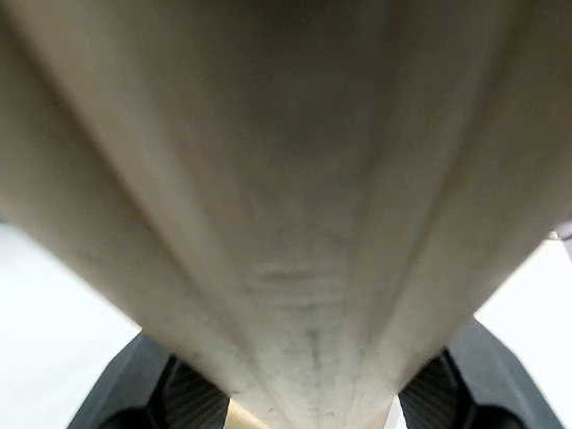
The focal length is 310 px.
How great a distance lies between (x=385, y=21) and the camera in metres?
0.033

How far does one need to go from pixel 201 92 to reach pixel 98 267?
0.031m

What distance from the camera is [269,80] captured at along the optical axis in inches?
1.39

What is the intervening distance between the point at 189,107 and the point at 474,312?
0.056m

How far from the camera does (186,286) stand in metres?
0.050

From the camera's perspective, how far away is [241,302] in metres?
0.051

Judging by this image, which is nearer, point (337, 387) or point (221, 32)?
point (221, 32)

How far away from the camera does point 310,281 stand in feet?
0.156

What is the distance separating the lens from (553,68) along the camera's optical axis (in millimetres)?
34

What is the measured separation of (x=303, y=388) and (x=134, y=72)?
65 millimetres

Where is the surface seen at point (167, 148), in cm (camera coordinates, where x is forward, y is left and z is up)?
(4.0, 1.4, 0.8)

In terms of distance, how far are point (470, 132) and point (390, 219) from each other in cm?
1.4

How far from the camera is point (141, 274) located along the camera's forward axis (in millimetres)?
49

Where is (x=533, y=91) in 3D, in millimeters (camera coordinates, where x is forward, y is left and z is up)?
(35, -27, 13)

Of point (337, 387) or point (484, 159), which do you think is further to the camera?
point (337, 387)

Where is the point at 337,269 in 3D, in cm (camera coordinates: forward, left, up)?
(4.6, -0.8, -0.8)

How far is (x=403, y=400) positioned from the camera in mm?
71

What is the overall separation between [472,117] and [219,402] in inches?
2.96

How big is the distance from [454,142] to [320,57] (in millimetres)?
18

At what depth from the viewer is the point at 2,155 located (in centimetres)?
4.0
